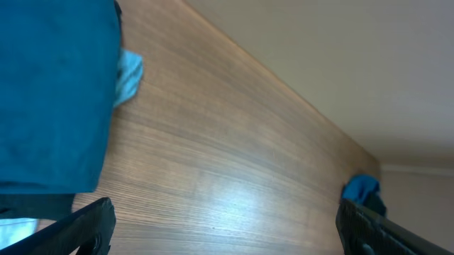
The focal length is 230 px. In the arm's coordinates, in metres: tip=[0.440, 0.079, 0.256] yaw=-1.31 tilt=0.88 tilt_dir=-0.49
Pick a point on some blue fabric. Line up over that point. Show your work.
Blue fabric: pixel (60, 34)
Where the gripper would land: (95, 175)
Gap right in the image ≈ -0.058 m
Gap up in the image ≈ 0.133 m
Image right, in the arm's axes = (cos(yaw), sin(yaw)) = (cos(-1.31), sin(-1.31)) = (0.258, -0.966)
Image up, in the arm's axes = (-sin(yaw), cos(yaw)) = (0.966, 0.258)
Move = gap right * image right + gap up * image up = -0.058 * (0.258, -0.966) + 0.133 * (0.966, 0.258) = (0.114, 0.090) m
New position = tip + move = (0.440, 0.079) + (0.114, 0.090) = (0.554, 0.169) m
Length of the move = sqrt(0.114^2 + 0.090^2) = 0.145 m
Lined up before the move (within 0.02 m)? 0.145 >= 0.02, so no
